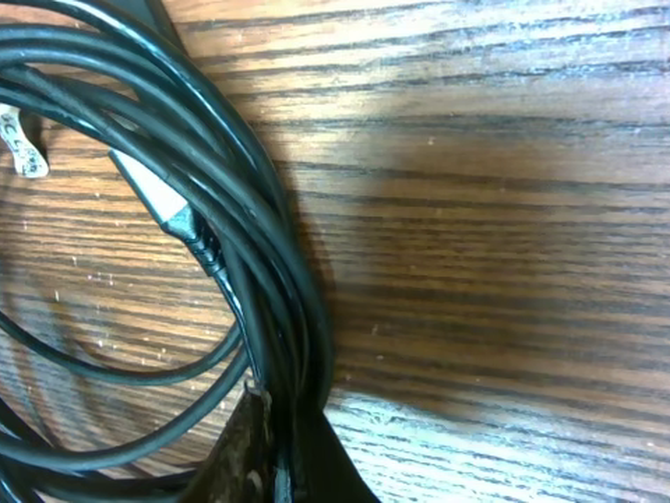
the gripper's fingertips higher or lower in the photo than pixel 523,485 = higher
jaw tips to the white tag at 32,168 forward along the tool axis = 5.1 cm
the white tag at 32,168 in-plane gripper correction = left: 7.2 cm, up: 4.0 cm
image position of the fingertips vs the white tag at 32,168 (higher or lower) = lower
